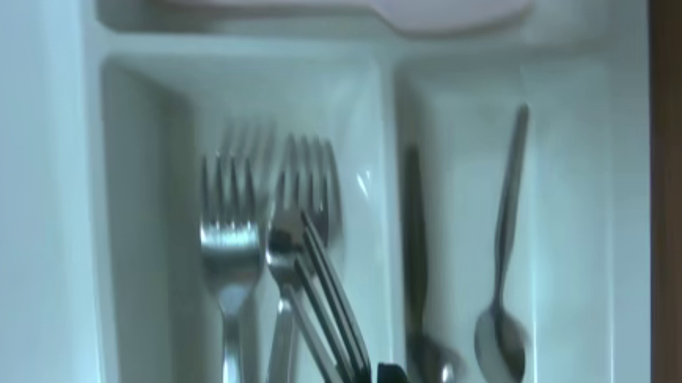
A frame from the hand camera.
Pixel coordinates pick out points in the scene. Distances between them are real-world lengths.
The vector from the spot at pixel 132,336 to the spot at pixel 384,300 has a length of 96 millimeters.
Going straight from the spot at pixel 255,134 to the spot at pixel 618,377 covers 195 millimeters.
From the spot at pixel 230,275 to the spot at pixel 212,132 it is 64 millimeters.
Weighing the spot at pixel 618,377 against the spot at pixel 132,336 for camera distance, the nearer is the spot at pixel 132,336.
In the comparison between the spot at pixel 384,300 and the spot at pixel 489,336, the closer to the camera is the spot at pixel 384,300.
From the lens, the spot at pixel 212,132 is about 226 millimeters away.
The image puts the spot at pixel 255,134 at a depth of 229 millimeters.
